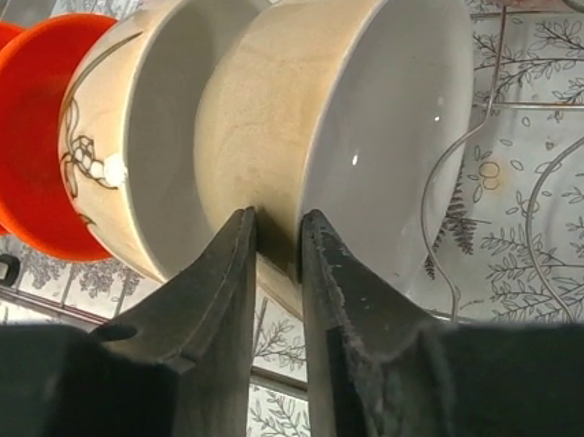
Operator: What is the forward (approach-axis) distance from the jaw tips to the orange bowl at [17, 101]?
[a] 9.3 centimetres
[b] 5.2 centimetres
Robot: a
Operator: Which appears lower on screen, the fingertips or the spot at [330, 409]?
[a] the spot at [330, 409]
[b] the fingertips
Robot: a
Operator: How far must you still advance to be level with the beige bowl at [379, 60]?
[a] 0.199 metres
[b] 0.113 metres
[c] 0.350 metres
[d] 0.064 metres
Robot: d
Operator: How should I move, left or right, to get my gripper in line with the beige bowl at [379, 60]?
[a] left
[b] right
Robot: b
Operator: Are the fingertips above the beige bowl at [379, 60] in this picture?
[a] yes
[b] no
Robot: b
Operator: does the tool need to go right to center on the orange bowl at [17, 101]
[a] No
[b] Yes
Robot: a
